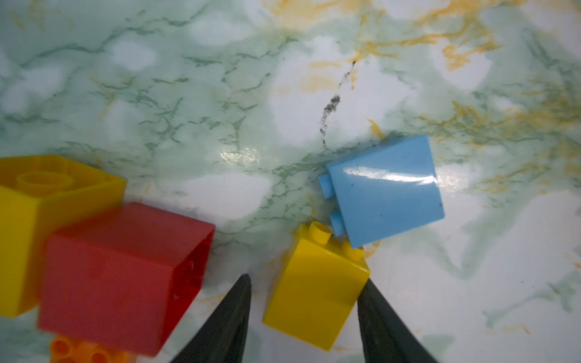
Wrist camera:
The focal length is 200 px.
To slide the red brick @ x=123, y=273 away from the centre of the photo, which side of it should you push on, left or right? right
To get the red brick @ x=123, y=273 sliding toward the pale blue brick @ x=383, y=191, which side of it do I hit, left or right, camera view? left
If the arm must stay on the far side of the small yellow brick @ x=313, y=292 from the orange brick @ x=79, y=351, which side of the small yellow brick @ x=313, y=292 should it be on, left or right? right
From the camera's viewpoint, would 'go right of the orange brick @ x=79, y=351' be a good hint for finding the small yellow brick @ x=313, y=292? yes
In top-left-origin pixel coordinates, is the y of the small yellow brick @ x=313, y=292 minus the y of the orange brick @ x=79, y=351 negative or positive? negative
